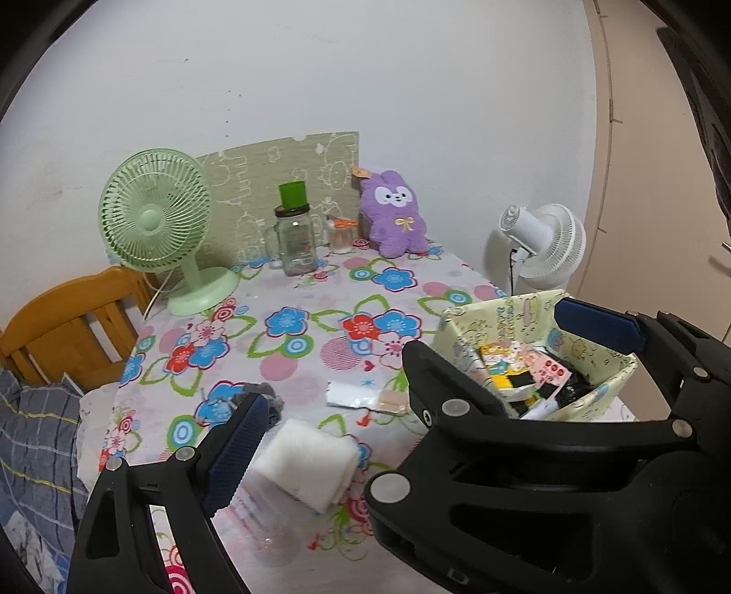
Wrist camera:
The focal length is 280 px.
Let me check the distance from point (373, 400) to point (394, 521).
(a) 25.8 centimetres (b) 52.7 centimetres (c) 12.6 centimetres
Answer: (a) 25.8 centimetres
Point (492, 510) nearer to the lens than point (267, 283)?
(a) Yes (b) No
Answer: (a) Yes
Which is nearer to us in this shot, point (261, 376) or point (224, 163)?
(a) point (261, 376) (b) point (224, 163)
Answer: (a) point (261, 376)
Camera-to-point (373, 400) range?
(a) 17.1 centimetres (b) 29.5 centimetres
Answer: (b) 29.5 centimetres
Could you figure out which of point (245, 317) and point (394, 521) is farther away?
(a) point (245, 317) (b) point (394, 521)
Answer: (a) point (245, 317)
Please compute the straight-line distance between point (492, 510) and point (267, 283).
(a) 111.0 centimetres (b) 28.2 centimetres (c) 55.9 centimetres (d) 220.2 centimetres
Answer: (c) 55.9 centimetres
